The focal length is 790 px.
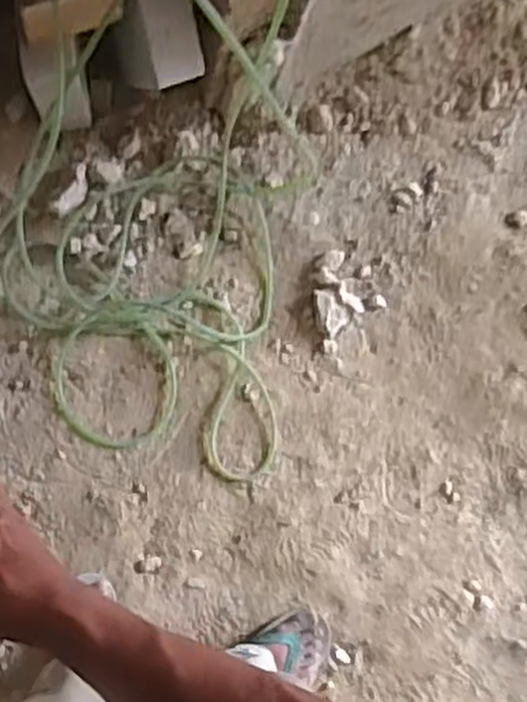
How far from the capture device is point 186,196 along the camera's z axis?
4.664ft

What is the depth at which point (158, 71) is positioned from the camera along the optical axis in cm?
125.8

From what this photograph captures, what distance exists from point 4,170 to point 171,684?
116.3 centimetres

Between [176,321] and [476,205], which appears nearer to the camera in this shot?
[176,321]

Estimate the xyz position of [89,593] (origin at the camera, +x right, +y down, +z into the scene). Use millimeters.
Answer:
(-90, 126, 391)

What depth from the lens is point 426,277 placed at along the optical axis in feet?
4.81

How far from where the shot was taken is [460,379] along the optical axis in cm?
144.9

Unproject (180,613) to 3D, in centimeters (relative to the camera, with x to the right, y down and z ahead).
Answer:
(-14.0, 44.8, 129.2)

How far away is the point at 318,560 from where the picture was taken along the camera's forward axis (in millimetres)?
1342

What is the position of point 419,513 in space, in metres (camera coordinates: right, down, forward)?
(0.267, 0.290, 1.400)

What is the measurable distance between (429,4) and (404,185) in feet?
0.83

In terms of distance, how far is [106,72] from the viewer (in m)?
1.41

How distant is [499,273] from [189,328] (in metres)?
0.54

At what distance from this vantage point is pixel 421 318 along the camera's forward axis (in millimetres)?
1456

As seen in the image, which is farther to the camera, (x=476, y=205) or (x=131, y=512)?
(x=476, y=205)

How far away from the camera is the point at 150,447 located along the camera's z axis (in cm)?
132.3

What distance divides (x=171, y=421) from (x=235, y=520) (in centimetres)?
20.1

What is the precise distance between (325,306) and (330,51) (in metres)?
0.38

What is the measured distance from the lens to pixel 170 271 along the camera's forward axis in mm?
1391

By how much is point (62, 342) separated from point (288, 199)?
1.475 ft
